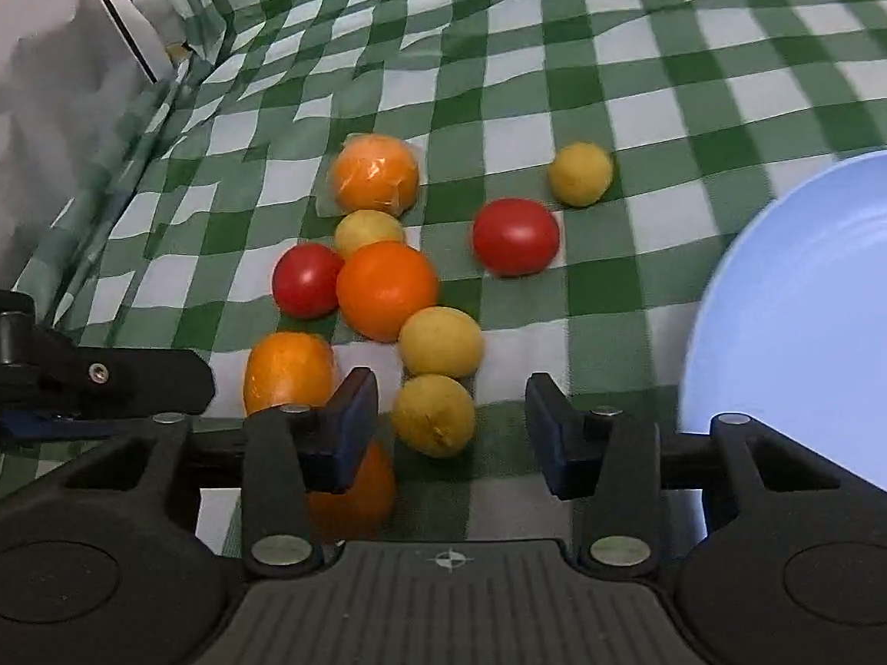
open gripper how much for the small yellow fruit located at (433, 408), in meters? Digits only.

0.027

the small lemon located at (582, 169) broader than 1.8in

No.

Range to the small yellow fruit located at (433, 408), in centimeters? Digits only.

17.2

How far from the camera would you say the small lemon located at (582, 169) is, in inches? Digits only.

9.0

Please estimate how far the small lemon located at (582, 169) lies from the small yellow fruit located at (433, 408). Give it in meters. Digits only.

0.115

